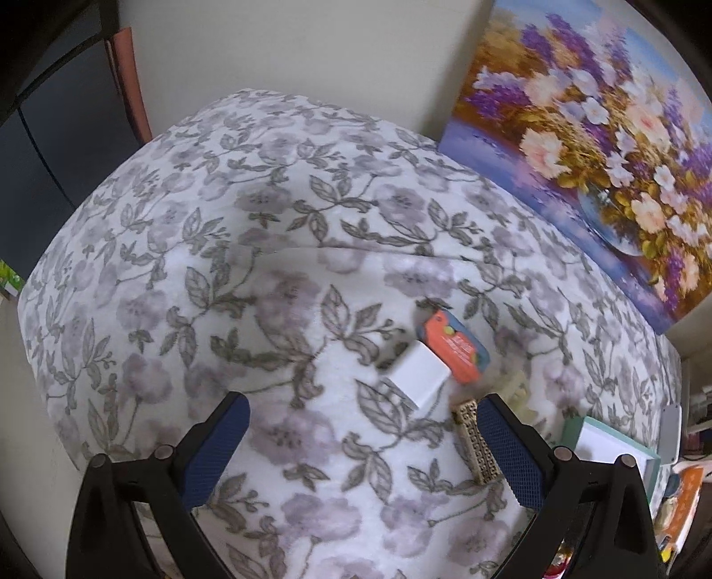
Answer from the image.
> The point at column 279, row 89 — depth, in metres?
approximately 0.427 m
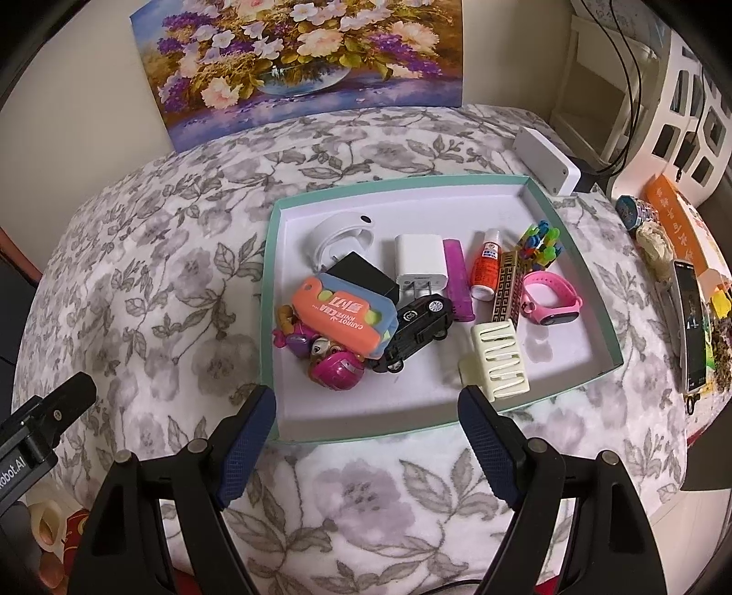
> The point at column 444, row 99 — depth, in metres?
approximately 0.378 m
